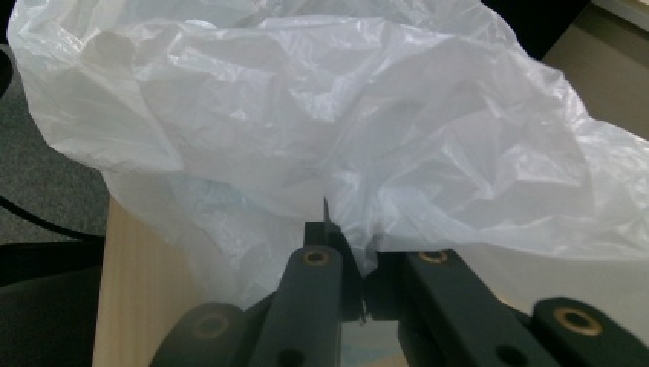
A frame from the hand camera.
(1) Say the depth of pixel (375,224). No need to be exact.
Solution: About 87 mm
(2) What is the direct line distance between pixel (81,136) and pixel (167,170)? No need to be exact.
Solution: About 40 mm
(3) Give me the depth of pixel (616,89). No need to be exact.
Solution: About 1256 mm
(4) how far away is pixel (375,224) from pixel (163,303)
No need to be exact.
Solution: About 209 mm
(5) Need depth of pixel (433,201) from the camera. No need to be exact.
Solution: About 93 mm
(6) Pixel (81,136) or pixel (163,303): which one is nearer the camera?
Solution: Pixel (81,136)
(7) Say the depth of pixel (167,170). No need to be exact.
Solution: About 126 mm
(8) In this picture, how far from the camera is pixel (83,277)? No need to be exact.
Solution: About 307 mm
